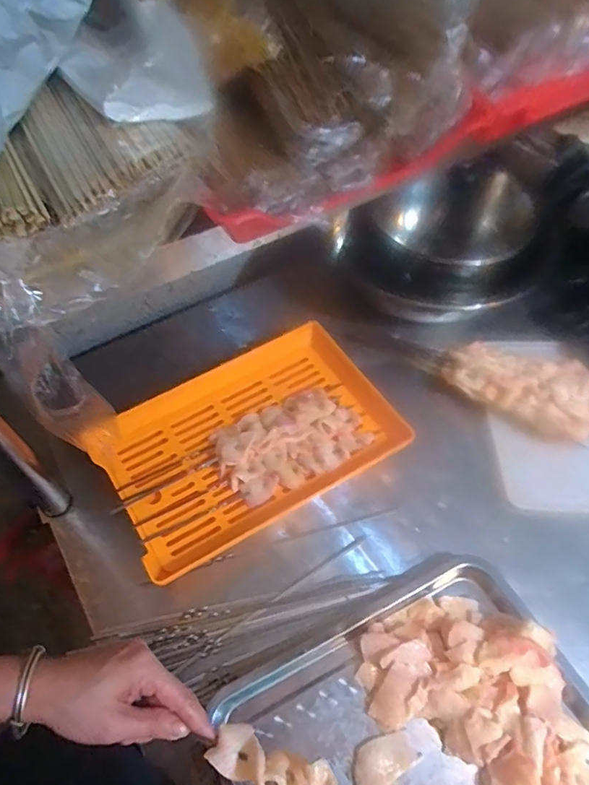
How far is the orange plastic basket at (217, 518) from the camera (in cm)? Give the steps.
Opposite edges: (142, 564), (407, 423)
Real size ≈ 37.0 cm
Size in pixels = sqrt((407 - 142)^2 + (564 - 423)^2) = 300 px
Focal length ≈ 510 px
Distance from the camera = focal length * real size / size in pixels = 510 * 37.0 / 300 = 62.9 cm
